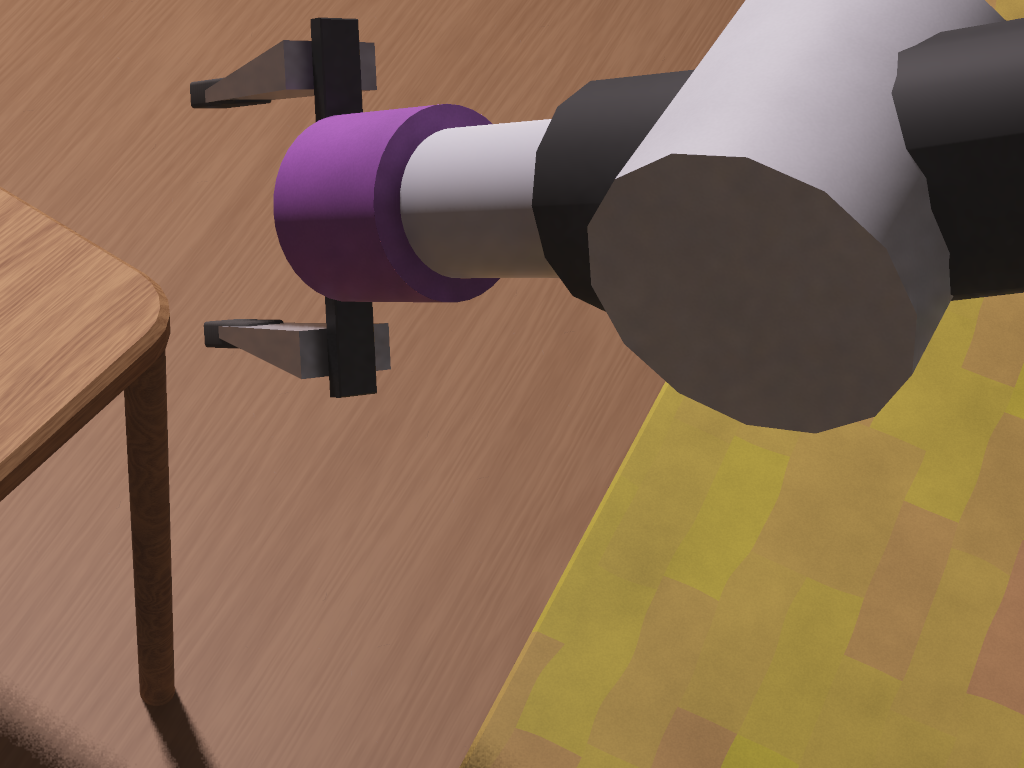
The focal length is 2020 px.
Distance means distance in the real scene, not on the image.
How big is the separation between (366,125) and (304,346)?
0.078 meters

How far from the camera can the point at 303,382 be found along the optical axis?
6.098 feet

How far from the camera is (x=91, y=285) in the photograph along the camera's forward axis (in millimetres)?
1294

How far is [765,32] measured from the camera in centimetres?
48.6

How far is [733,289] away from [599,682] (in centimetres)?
27.9

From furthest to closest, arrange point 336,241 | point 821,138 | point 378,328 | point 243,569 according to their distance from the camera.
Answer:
point 243,569
point 378,328
point 336,241
point 821,138

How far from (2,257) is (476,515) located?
600mm

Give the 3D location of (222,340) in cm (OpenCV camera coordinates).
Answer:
(-9.9, -1.5, 69.2)

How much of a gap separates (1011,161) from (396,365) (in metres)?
1.448

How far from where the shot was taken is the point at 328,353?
0.648 m

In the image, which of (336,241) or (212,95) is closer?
(336,241)

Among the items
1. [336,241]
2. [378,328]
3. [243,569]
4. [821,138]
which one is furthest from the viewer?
[243,569]

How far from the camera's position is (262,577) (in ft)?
5.630

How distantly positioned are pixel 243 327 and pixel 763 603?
223 millimetres

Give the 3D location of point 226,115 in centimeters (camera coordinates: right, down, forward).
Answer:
(-29.3, -27.6, 207.5)

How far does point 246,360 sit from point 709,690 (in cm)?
119.3

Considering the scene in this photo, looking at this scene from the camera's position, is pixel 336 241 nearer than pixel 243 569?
Yes

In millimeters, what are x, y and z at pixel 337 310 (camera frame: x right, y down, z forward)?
(-56, -23, 644)

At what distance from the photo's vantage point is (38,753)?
62.46 inches

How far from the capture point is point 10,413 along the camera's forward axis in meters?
1.221

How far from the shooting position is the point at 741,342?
486 mm

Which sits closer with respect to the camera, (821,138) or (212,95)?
(821,138)

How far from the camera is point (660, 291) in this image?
1.601 ft
